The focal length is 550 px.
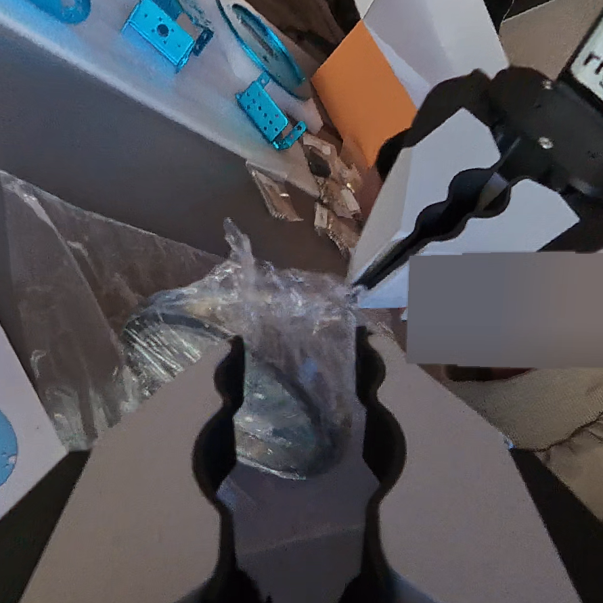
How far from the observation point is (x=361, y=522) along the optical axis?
28.6 centimetres

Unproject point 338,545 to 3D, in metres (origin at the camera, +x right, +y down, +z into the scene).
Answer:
(0.018, 0.127, 0.262)

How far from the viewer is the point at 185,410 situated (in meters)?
0.102

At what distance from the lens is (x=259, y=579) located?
21.6 centimetres

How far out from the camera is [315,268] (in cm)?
42.8

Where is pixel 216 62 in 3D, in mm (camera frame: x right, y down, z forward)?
(-73, -195, 504)

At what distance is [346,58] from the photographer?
0.671 metres

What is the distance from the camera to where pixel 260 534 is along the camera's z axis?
232 mm

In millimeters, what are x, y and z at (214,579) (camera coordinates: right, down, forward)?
(-12, 37, 66)

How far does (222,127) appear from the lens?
0.441m

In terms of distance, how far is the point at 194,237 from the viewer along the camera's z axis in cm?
33.4

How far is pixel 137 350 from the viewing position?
0.185 meters
